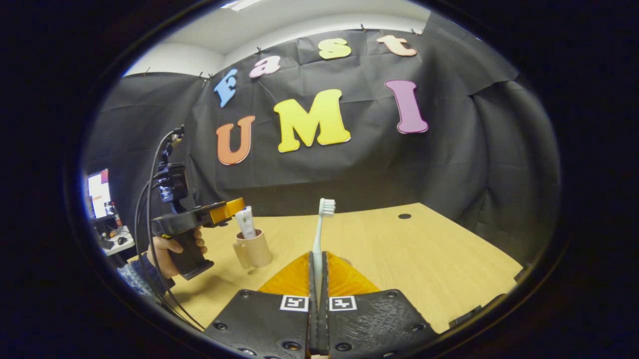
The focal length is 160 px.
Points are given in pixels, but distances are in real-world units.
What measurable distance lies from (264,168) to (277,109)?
40.0cm

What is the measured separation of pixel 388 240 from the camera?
444 mm

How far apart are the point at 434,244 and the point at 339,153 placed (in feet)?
1.907

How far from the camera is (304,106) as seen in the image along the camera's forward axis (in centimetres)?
77.8

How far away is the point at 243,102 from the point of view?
2.965 feet

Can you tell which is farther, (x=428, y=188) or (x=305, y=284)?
(x=428, y=188)

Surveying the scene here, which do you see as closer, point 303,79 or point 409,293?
point 409,293

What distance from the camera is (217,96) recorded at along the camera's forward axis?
99.5 centimetres

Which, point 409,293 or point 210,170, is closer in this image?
point 409,293

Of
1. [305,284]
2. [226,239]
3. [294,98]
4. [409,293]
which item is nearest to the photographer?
[305,284]

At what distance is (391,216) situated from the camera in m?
0.620

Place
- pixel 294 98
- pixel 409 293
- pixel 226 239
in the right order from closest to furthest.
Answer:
pixel 409 293
pixel 226 239
pixel 294 98

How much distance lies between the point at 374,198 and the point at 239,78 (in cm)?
141.3

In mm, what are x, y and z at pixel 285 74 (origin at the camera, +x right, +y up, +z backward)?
(-229, 808, -798)

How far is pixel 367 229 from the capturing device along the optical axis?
556mm

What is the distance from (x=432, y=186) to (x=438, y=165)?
0.122 meters

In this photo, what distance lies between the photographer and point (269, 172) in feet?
2.782

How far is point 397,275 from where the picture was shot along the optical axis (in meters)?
0.277

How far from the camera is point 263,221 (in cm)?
76.7

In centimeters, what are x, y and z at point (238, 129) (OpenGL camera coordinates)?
(-54.3, 40.4, -91.5)

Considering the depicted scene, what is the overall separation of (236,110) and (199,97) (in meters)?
0.831

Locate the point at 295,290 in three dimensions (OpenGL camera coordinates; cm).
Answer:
(-1.6, -7.6, -8.0)

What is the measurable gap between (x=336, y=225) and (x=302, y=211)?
0.240m
